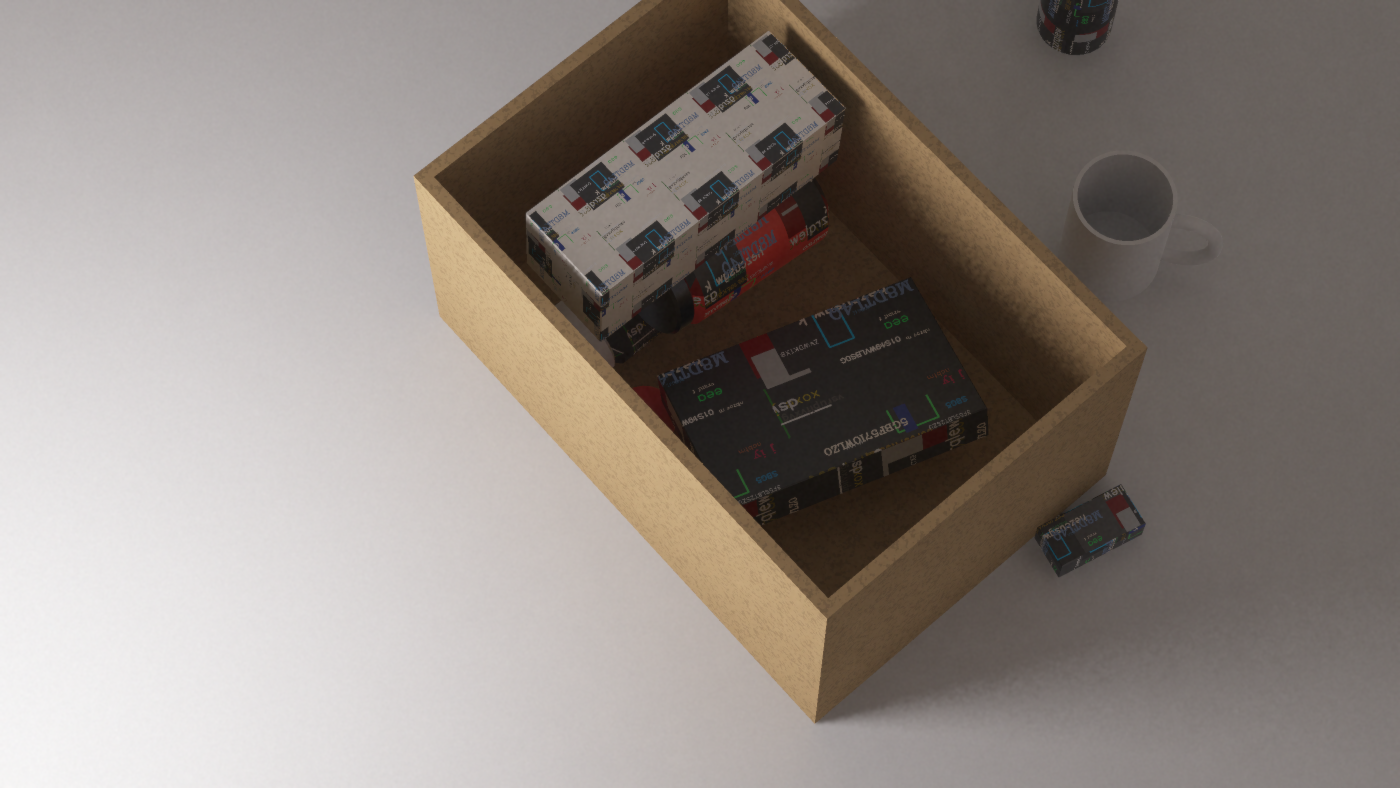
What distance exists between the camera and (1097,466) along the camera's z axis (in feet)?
7.033

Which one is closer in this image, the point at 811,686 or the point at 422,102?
the point at 811,686

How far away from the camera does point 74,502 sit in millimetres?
2178

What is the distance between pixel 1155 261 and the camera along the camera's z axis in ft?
7.204

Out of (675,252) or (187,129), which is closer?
(675,252)

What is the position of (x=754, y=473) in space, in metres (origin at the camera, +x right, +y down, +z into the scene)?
(0.034, 0.050, 2.081)

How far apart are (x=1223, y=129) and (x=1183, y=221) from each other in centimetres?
14.2

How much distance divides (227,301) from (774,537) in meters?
0.407

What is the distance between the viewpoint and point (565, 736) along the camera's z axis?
6.949ft

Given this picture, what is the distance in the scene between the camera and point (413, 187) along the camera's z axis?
2.263m

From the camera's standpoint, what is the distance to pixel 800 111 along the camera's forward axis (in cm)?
205.6

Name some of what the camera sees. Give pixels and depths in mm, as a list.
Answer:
- box (684, 185): 2033 mm

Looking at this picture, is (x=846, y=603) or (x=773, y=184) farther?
(x=773, y=184)

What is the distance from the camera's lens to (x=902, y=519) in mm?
2170

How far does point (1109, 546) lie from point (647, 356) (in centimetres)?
33.4

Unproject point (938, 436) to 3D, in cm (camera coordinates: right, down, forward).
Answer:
(15.2, 2.7, 209.6)

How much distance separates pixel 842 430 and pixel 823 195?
0.160m

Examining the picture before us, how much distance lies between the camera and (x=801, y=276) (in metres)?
2.235
